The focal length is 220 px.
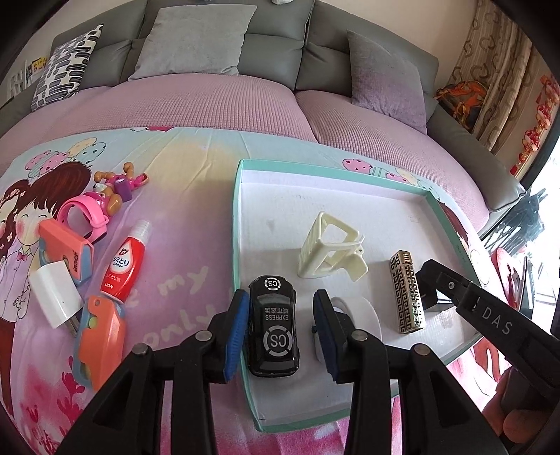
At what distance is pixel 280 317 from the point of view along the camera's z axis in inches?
4.92

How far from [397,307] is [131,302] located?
22.9cm

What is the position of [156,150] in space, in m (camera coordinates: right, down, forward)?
(-0.163, -0.121, 0.234)

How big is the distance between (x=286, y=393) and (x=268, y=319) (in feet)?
0.19

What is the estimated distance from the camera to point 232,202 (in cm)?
21.0

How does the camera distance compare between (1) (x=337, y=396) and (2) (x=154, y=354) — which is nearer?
(2) (x=154, y=354)

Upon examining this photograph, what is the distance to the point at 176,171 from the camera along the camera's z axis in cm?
21.8

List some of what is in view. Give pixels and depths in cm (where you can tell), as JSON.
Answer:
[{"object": "cream hair clip", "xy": [329, 249], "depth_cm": 13.9}, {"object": "teal-rimmed tray", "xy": [235, 224], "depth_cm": 16.3}, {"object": "white charger block", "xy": [54, 298]}, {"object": "red tube", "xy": [124, 259], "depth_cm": 13.4}, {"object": "black toy car", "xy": [275, 333], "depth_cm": 11.9}, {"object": "pink band", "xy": [87, 211]}]

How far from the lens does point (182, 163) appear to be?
0.23m

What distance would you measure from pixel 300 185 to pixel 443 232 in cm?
22.5

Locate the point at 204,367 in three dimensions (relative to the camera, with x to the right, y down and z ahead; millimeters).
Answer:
(-26, 45, 64)

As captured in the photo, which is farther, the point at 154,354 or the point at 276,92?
the point at 276,92

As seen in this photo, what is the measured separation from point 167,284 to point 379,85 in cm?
88.1

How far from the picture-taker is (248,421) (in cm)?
10.3

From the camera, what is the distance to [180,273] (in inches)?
6.19

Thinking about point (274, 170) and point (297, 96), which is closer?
point (274, 170)

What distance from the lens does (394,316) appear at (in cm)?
16.9

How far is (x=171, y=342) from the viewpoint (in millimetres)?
126
